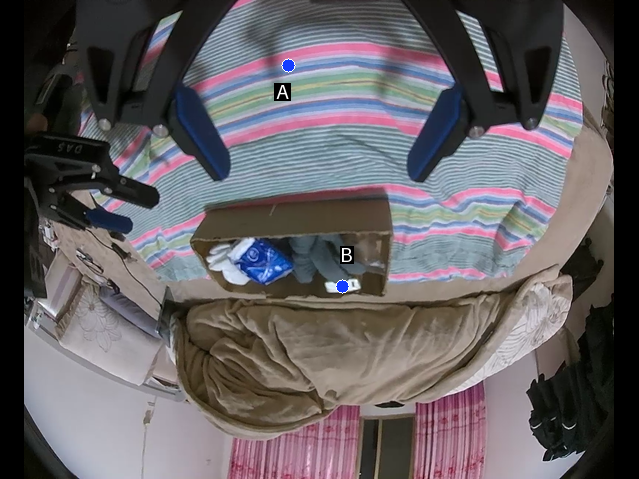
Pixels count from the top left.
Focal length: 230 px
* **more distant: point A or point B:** point B
